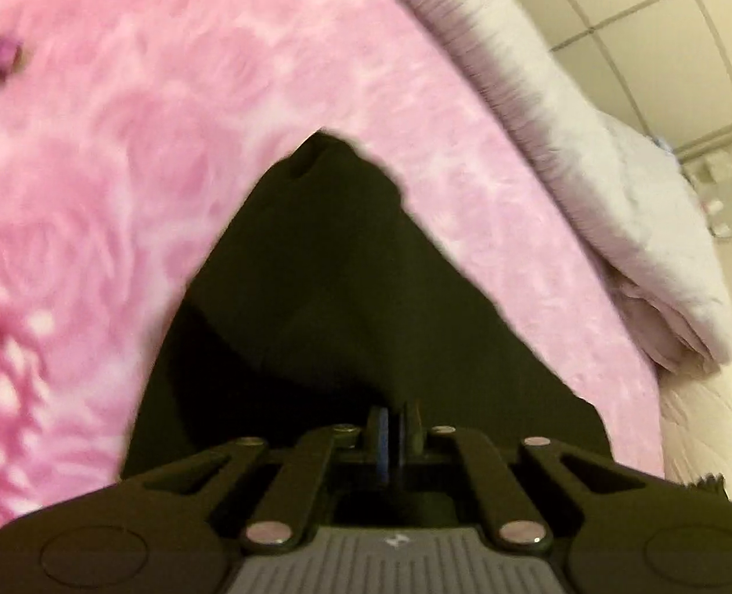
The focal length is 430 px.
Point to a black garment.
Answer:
[335,283]

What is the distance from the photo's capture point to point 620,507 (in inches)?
2.31

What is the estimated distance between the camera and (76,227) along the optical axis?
0.200 m

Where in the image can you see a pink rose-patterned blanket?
(144, 138)

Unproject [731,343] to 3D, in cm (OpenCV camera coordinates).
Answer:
(104.6, 13.1, 91.5)

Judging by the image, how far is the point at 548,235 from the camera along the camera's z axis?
737mm

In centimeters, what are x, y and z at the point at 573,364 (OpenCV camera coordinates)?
(34.2, 11.2, 65.4)

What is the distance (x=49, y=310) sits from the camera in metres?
0.178

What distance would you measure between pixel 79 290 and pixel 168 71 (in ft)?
0.604

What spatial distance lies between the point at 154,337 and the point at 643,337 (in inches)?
46.77

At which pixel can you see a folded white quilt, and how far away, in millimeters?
(608, 178), 834 millimeters

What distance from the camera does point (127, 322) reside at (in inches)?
8.22

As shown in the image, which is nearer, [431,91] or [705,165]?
[431,91]

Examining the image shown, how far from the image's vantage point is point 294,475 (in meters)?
0.079

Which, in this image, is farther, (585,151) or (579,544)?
(585,151)

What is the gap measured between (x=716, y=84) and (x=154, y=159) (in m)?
2.384

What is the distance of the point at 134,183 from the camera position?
0.234 metres

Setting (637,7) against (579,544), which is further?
(637,7)

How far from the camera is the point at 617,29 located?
1.478 metres

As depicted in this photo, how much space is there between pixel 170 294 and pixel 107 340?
48 millimetres
